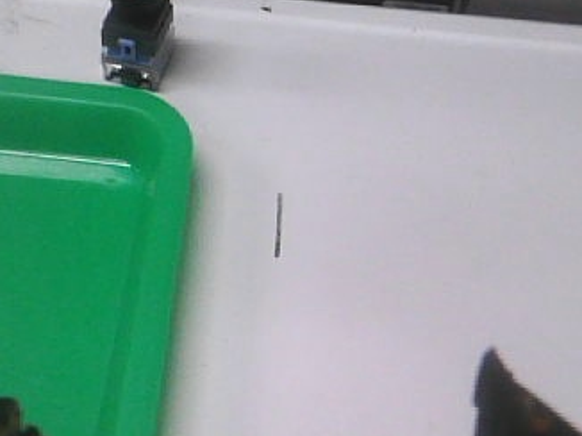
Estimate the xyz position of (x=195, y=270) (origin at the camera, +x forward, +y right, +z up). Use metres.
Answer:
(0.393, -0.043, -0.024)

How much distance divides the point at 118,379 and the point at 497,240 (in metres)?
0.195

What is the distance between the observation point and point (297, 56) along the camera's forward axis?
19.18 inches

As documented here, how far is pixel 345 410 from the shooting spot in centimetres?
36.2

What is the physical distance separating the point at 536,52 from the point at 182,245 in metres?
0.243

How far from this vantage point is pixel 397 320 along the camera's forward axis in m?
0.391

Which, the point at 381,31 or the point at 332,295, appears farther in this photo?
the point at 381,31

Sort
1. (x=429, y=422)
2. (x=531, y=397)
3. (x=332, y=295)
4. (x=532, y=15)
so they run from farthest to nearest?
(x=532, y=15) → (x=332, y=295) → (x=429, y=422) → (x=531, y=397)

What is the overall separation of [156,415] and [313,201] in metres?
0.147

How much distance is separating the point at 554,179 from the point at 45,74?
26.8 centimetres

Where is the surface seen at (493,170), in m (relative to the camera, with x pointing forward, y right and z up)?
(0.451, 0.102, 0.024)

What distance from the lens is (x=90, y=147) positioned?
1.381 ft

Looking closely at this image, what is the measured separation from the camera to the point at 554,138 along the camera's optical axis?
0.470 m

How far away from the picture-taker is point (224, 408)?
355 mm

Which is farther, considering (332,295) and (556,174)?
(556,174)

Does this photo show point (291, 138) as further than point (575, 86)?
No

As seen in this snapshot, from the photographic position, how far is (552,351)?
39.1 centimetres

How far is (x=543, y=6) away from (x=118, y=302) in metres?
0.311

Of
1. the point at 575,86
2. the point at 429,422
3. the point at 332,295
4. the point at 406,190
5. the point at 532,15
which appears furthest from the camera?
the point at 532,15

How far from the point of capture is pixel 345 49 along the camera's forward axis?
49.6 cm

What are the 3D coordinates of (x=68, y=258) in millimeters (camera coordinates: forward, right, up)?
(388, -100, -18)

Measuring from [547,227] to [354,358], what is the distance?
0.124 m

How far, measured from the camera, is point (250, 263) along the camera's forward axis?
1.313 ft
